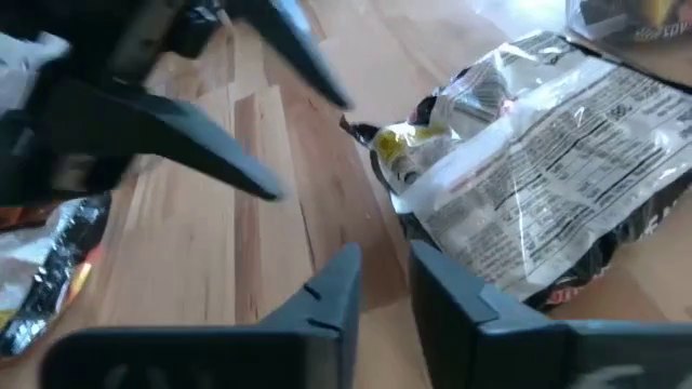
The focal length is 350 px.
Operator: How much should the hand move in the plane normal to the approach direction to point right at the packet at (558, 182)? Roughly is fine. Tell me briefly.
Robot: About 3 inches to the right and 1 inch up.
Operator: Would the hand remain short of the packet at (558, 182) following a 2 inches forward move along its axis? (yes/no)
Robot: No
